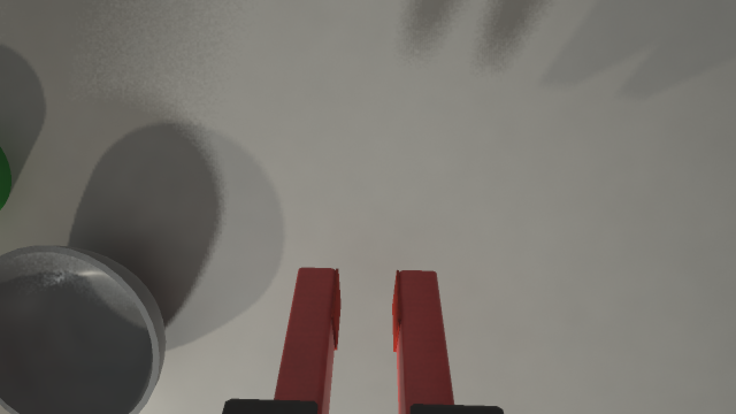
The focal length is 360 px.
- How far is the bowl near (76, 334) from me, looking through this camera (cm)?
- 19 cm
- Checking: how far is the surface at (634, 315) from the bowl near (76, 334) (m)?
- 0.28 m
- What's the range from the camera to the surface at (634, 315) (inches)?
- 7 in
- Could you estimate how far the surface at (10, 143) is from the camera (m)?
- 0.18 m
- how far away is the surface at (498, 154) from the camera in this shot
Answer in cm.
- 16 cm
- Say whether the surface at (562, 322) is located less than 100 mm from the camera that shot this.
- no
